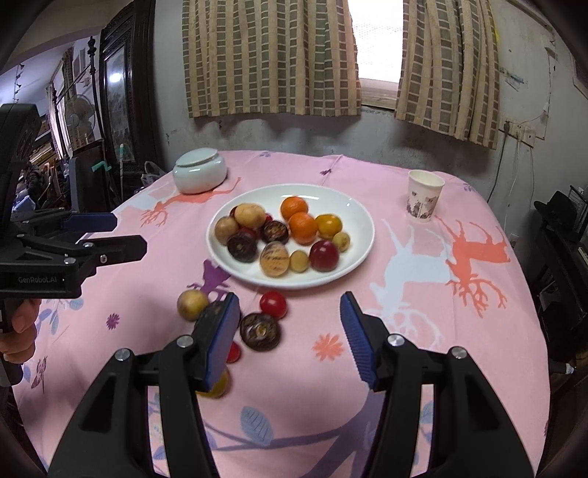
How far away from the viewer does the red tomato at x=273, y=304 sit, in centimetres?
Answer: 24.2 cm.
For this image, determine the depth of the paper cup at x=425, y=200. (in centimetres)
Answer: 34.7 cm.
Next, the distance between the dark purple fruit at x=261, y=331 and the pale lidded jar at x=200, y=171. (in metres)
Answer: 0.398 m.
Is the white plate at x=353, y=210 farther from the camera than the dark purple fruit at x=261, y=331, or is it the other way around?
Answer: The white plate.
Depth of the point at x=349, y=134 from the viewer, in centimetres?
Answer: 94.7 cm.
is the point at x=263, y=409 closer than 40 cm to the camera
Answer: Yes.
